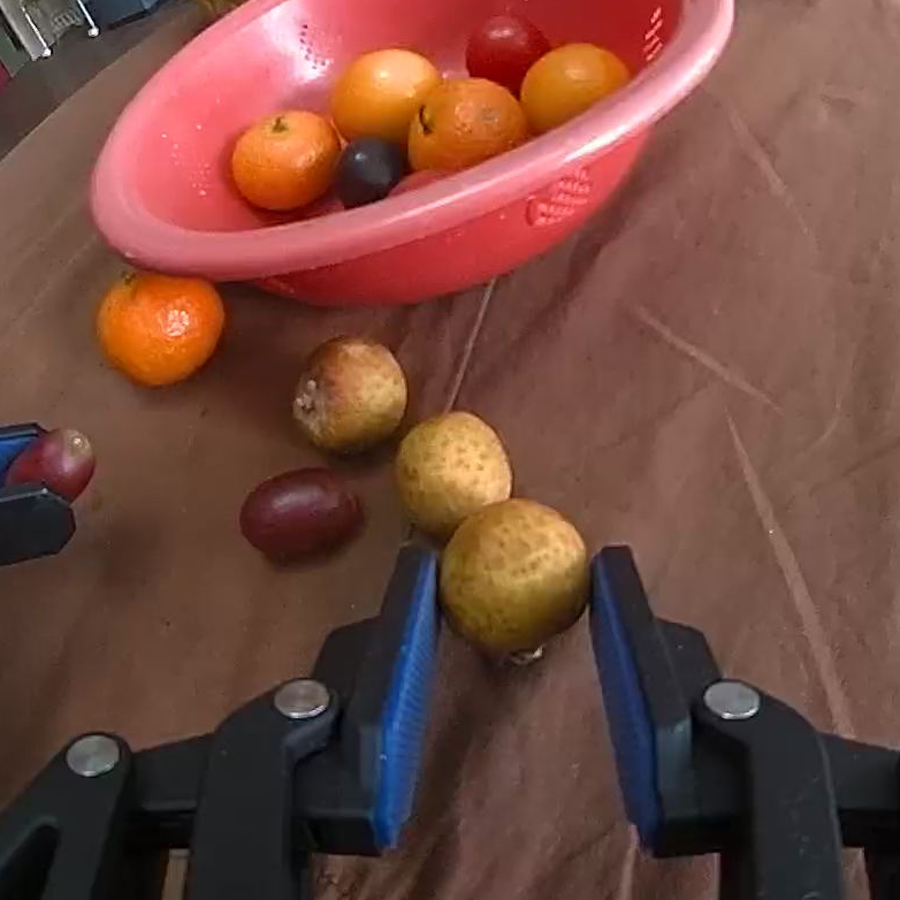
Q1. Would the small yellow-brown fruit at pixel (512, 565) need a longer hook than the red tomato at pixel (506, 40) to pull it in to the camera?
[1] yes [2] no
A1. 2

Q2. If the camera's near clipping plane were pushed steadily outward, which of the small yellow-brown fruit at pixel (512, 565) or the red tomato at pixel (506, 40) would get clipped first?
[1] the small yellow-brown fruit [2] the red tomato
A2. 1

